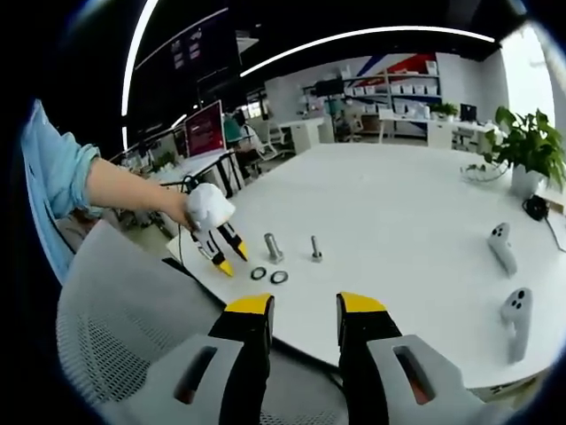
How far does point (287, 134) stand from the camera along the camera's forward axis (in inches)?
182.99

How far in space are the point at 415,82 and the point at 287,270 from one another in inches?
249.02

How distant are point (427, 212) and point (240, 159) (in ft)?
9.63

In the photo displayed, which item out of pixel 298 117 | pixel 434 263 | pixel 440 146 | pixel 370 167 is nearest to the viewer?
pixel 434 263

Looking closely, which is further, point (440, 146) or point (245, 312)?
point (440, 146)

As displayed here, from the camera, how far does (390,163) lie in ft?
2.34

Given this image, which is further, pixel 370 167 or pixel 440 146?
pixel 440 146

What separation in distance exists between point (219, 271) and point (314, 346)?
0.28 meters

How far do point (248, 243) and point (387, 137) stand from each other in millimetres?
5888

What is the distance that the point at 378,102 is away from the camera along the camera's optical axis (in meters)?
4.69

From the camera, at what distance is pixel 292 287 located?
32.6 centimetres

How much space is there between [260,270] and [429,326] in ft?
1.10

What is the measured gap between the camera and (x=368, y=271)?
305 millimetres

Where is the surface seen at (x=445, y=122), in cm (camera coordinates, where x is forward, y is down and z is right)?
(179.7, -137.9, 242.3)

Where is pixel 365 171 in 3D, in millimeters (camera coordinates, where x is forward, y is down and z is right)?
(695, -166, 330)

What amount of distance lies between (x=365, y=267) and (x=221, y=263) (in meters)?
0.28

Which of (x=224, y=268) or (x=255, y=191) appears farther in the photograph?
(x=255, y=191)

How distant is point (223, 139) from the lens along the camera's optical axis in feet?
2.56

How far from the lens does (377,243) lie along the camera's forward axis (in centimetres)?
35.6

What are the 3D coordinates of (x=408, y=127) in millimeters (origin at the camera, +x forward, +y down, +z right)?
(4270, -2571, 3706)

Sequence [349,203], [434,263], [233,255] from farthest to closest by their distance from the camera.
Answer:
[349,203], [233,255], [434,263]

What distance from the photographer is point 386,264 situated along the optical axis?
30.3cm

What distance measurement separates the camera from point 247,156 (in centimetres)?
305.0
